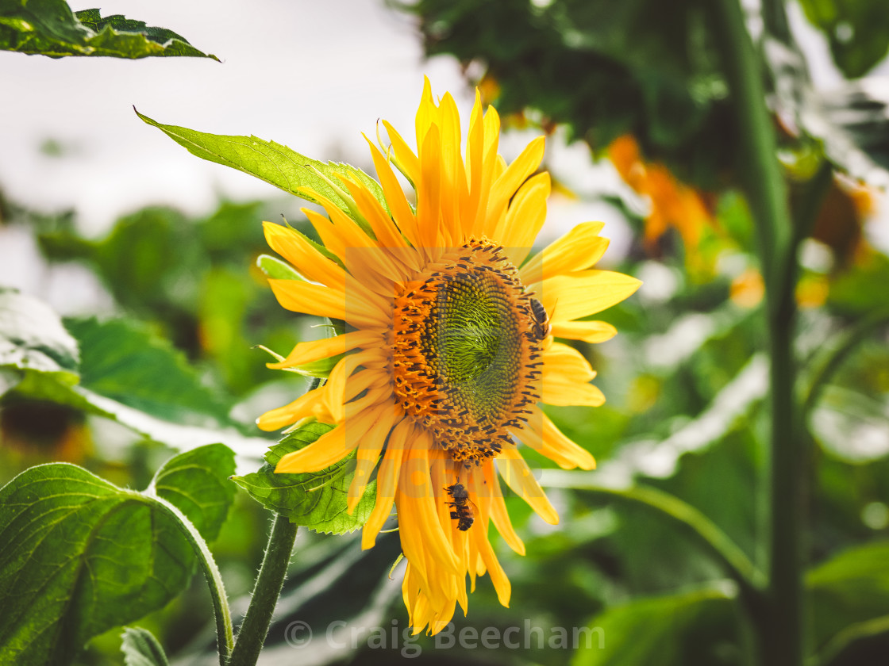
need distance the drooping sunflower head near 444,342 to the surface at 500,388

Roughly 22 mm in a straight line.

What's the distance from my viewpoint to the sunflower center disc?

226 mm, roughly.

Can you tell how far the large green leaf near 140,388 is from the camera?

284 mm.

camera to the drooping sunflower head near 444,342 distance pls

Approximately 224 mm.

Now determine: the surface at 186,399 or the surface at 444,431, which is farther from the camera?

the surface at 186,399

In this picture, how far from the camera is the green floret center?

Looks like 228 mm.

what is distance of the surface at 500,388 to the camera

Maybe 229 mm.

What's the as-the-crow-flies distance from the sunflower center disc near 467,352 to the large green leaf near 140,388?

It's about 133 mm.

